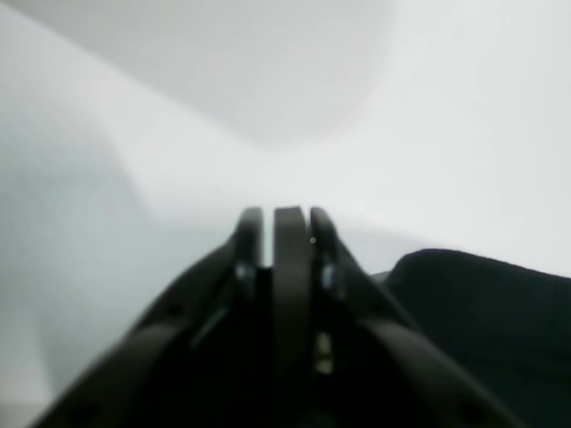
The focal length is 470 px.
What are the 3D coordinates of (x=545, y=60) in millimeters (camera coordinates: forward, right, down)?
(219, 118, -70)

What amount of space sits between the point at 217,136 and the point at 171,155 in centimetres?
2.0

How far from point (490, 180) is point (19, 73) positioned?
0.21m

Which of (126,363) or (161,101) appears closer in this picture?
(126,363)

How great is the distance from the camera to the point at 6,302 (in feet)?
0.57

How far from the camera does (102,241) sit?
0.18 meters

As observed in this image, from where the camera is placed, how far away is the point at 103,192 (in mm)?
190

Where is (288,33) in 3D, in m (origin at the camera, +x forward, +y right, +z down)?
(0.216, 0.001, -0.081)

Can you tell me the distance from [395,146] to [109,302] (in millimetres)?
132

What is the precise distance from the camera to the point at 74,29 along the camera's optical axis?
0.21m

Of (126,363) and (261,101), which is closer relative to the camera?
(126,363)

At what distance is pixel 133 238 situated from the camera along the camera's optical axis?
185mm

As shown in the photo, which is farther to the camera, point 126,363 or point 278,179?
point 278,179

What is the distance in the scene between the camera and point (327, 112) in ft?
0.67

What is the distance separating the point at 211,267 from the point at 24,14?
0.18 m

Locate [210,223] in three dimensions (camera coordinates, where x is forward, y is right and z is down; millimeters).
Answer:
(188, -30, 4)

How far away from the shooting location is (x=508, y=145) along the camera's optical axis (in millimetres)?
205

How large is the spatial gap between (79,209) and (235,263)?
11.5cm

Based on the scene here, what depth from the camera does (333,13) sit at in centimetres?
22.1

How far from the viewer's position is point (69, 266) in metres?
0.18

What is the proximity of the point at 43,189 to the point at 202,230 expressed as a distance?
6.7 centimetres
